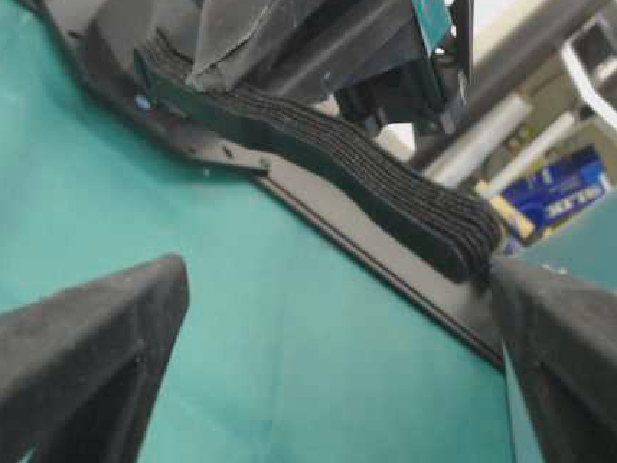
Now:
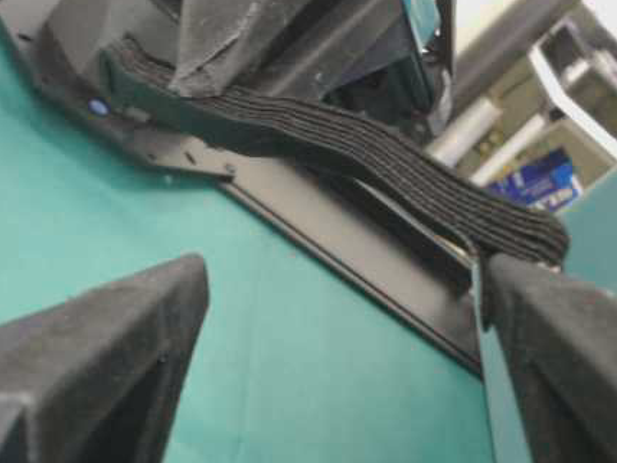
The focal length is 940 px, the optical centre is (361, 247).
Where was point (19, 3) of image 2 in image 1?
[69, 1]
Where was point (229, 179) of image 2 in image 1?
[264, 173]
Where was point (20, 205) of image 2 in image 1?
[69, 195]
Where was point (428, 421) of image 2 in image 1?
[450, 411]
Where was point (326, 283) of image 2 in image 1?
[354, 275]
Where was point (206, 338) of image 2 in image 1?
[240, 324]
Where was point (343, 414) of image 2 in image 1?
[368, 401]
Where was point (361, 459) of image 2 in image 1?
[384, 444]
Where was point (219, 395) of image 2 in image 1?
[251, 379]
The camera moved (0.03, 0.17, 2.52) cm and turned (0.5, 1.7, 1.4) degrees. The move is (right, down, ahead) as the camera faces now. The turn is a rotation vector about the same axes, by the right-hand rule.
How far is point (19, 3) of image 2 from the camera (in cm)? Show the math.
Match in image 1: (69, 1)
Lens distortion: small
With the camera's turn undone = (69, 1) rotated by (-0.5, -1.7, -1.4) degrees = (33, 15)
Parallax in x = 33 − 19 = 14 px
Pixels from centre = 33 − 361 = -328 px
Depth = (focal length × move right − pixels from centre × move ahead) ÷ parallax = (940 × 0.03 − (-328) × 2.52) ÷ 14 = (28.2 − (-826.56)) ÷ 14 = 854.76 ÷ 14 = 61.1 cm
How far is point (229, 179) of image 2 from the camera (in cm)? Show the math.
Match in image 1: (264, 173)
Lens distortion: small
With the camera's turn undone = (264, 173) rotated by (-0.5, -1.7, -1.4) degrees = (234, 184)
Parallax in x = 234 − 229 = 5 px, too small to triangulate
Depth by eye ≈ 66.6 cm
